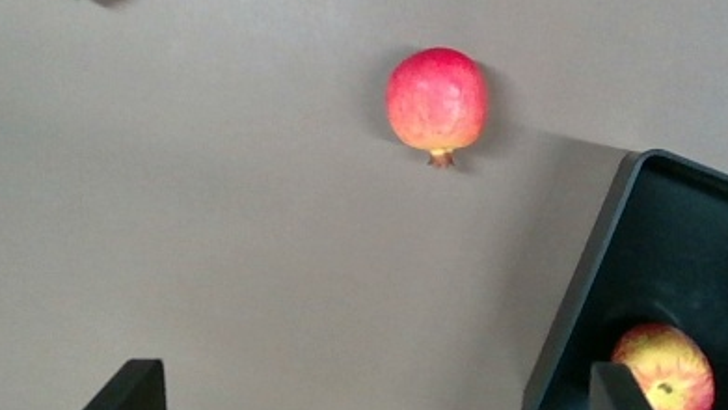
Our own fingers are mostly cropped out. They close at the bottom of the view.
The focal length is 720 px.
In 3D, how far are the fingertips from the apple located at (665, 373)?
39.4 centimeters
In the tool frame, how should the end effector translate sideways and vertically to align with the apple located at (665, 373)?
right by 17.8 centimeters, down by 13.7 centimeters
